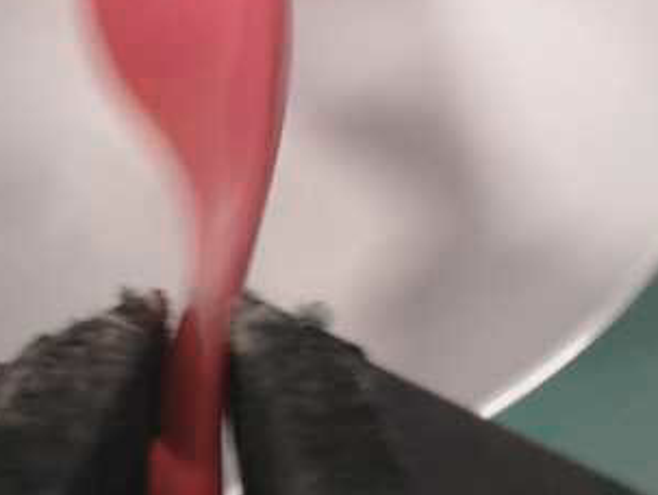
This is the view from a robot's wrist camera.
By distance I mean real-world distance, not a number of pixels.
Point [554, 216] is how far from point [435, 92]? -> 1.3 in.
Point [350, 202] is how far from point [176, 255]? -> 1.1 in.
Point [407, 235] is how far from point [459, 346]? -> 0.9 in.
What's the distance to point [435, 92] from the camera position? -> 8.2 in.
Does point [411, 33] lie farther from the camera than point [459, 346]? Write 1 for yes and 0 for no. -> 1
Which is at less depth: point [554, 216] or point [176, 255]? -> Point [554, 216].
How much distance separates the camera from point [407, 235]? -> 7.9 in.
